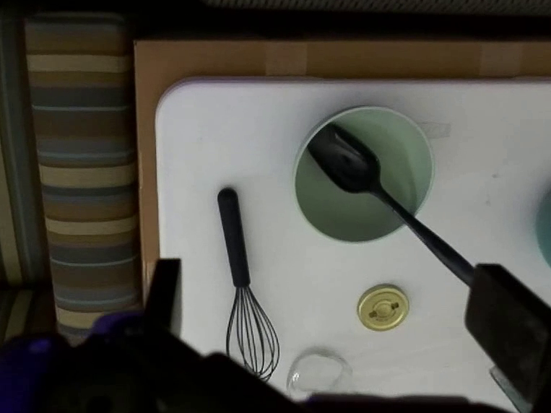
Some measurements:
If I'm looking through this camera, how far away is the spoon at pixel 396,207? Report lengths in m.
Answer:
0.588 metres.
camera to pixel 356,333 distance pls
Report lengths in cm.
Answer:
72.5 centimetres.
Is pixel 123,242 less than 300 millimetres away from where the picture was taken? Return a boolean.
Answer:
False
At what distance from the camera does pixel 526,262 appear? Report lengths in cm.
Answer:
72.0 centimetres.
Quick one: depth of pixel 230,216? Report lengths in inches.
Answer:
24.3 inches.
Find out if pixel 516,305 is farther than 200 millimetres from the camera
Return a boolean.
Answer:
False
